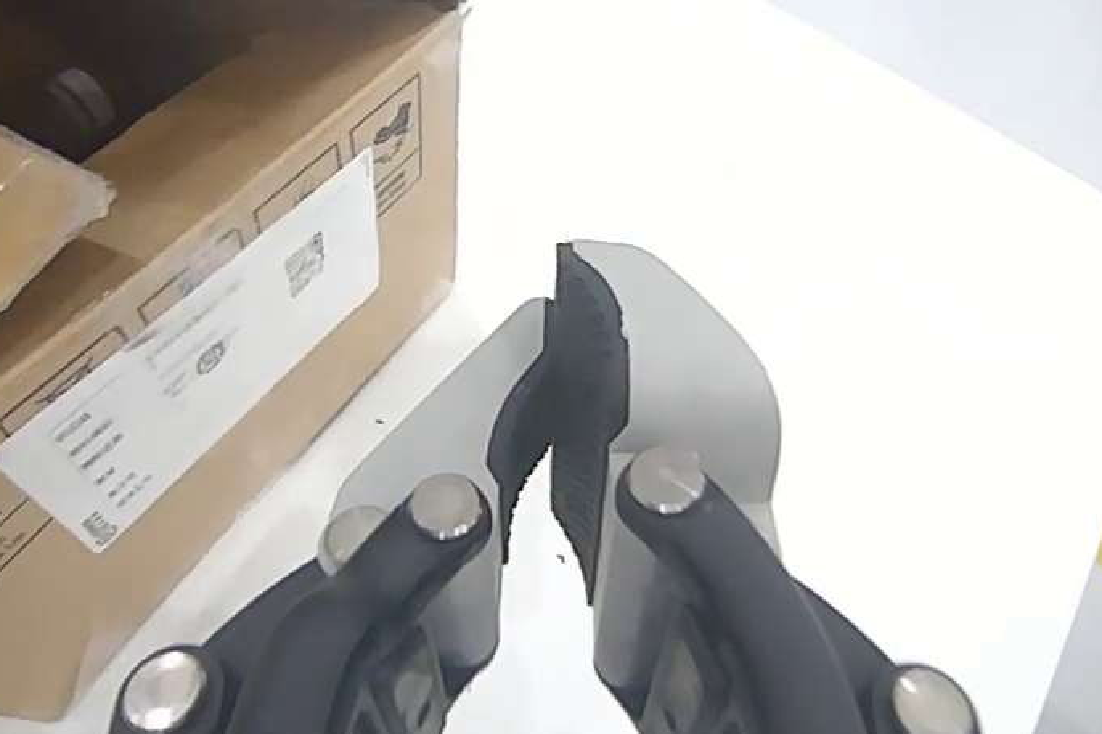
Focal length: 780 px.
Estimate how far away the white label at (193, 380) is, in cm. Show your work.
Real size ≈ 12.8 cm
Opposite edges: (42, 504), (377, 230)
Size in pixels = √((377 - 42)² + (504 - 230)²) = 433 px
Depth = focal length · real size / size in pixels = 780 · 12.8 / 433 = 23.1 cm
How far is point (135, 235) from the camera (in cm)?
19.1
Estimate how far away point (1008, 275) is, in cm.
43.1
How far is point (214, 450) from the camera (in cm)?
26.1
